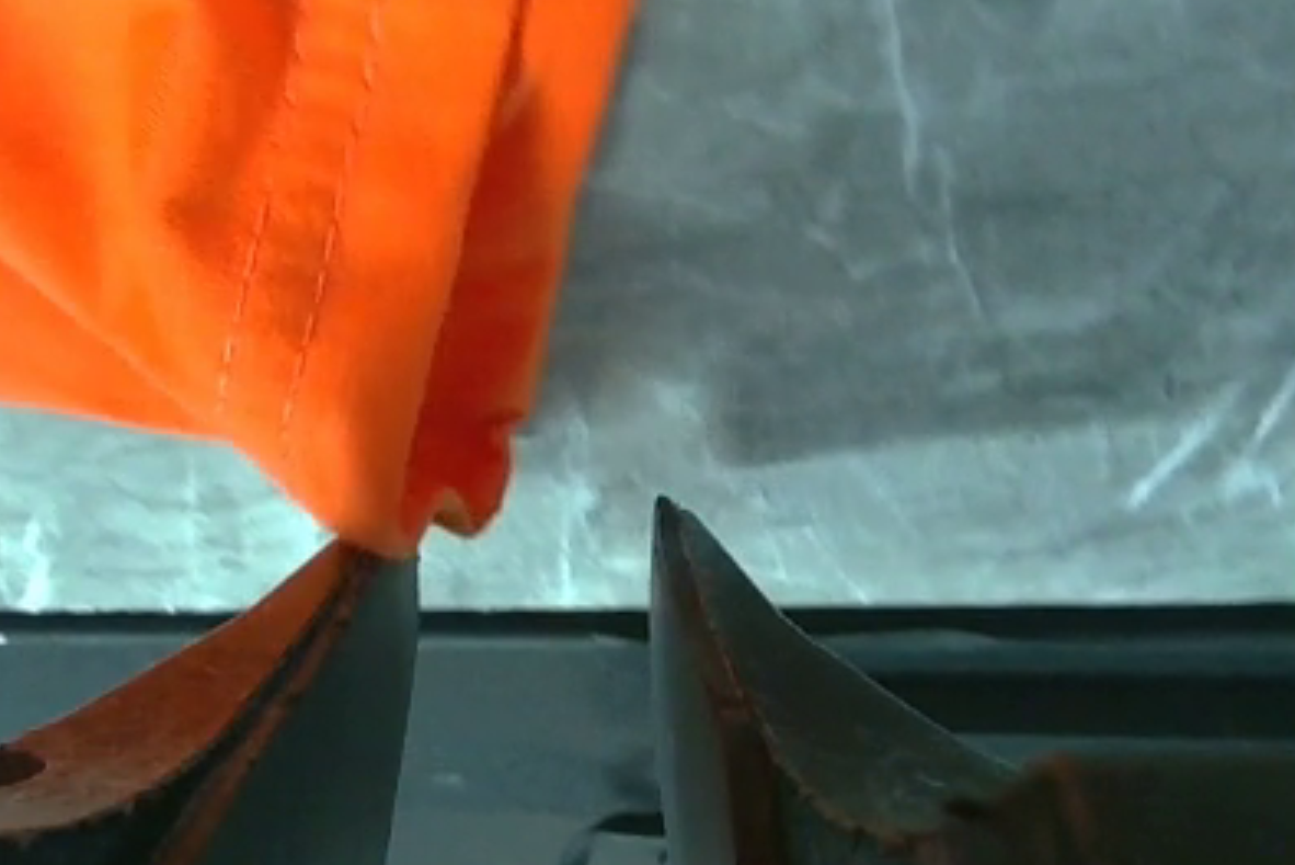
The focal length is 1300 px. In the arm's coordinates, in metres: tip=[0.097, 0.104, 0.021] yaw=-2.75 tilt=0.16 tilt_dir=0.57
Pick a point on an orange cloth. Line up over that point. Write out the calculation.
Orange cloth: pixel (83, 4)
Spot straight below the gripper: (549, 439)
Offset right in the picture: about -0.037 m
Offset up in the picture: about 0.062 m
Picture right, in the arm's axes = (cos(yaw), sin(yaw)) = (cos(-2.75), sin(-2.75)) = (-0.924, -0.382)
Picture up, in the arm's axes = (-sin(yaw), cos(yaw)) = (0.382, -0.924)
Move = offset right * picture right + offset up * picture up = -0.037 * (-0.924, -0.382) + 0.062 * (0.382, -0.924) = (0.058, -0.043) m
New position = tip + move = (0.097, 0.104) + (0.058, -0.043) = (0.155, 0.061) m
Distance to move = sqrt(0.058^2 + (-0.043)^2) = 0.072 m
Lined up before moving (within 0.02 m)? 0.072 >= 0.02, so no
